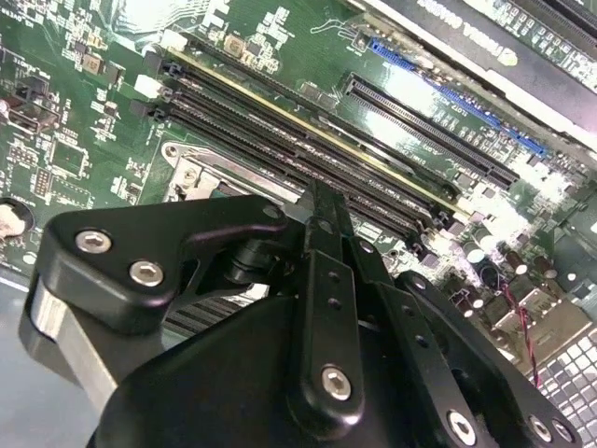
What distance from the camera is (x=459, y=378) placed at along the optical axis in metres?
0.098

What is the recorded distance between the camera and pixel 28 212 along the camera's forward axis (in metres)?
0.201

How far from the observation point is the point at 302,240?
11.4 cm

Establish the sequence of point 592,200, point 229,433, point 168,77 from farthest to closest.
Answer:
1. point 592,200
2. point 168,77
3. point 229,433

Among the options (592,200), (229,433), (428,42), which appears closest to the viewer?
(229,433)

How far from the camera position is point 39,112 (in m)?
0.173

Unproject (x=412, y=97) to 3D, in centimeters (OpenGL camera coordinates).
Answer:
(5.1, 5.5, -16.4)

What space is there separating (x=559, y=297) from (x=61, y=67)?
27.0 centimetres

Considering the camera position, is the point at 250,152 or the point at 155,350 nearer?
the point at 155,350

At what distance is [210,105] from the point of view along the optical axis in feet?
0.545

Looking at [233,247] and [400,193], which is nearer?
[233,247]

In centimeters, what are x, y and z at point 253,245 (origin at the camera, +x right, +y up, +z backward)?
(-1.2, -0.7, -10.5)

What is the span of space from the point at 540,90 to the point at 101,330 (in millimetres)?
115

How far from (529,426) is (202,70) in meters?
0.162

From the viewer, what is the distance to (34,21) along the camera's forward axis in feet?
0.514

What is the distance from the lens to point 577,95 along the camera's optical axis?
9.4cm

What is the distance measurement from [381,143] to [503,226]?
81 millimetres

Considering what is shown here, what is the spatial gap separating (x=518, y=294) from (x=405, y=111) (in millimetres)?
122

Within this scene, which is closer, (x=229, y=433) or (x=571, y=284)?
(x=229, y=433)

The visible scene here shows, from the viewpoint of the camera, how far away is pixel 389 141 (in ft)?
0.568

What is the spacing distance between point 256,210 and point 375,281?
0.132ft

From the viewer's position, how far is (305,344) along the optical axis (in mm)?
68

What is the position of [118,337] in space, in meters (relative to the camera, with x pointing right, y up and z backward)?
(-0.033, -0.021, -0.067)
